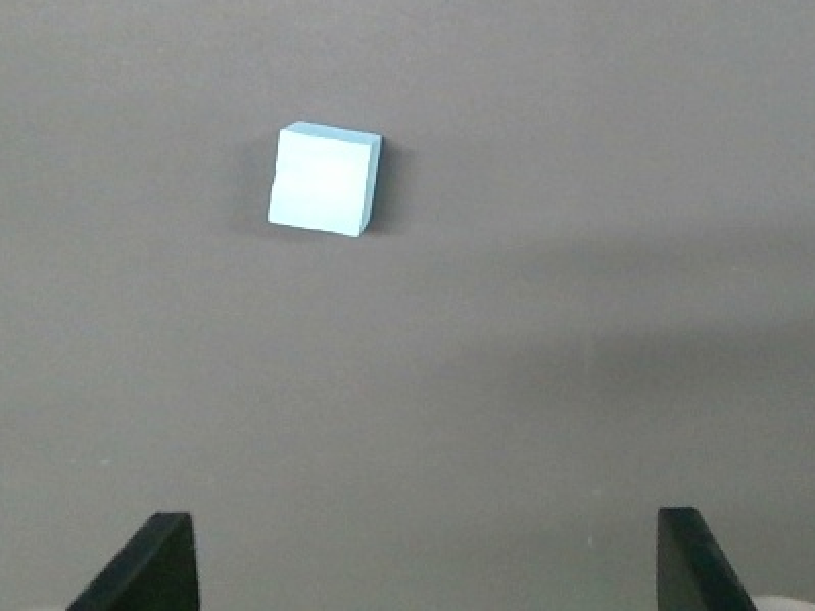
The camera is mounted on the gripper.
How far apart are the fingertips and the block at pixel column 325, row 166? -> approx. 14.3 in
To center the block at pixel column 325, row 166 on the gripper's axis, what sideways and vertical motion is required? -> left: 3.4 in / up: 3.6 in
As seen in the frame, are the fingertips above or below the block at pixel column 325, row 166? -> below
